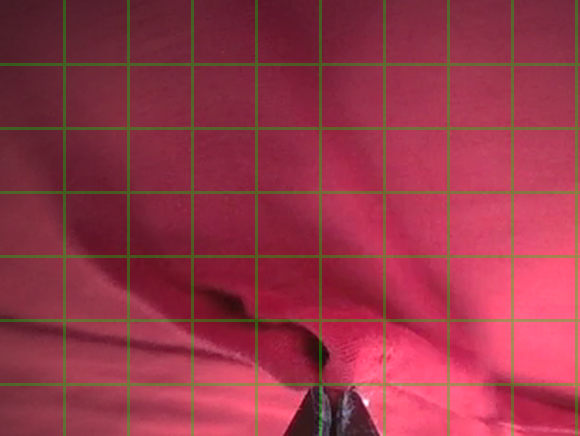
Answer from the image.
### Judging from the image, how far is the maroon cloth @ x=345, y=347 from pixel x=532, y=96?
71 millimetres

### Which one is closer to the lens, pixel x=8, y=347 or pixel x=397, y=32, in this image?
pixel x=397, y=32

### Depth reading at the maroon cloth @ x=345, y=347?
176 millimetres

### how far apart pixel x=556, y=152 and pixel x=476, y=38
36 millimetres

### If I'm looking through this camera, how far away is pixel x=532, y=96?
156 millimetres

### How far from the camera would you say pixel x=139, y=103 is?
153 millimetres

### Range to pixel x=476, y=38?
148 millimetres

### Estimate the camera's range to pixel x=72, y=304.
183 millimetres

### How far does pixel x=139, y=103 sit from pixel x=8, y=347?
83 millimetres

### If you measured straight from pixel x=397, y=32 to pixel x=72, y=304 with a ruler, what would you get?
101 millimetres

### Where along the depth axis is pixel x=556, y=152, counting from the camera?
165 millimetres

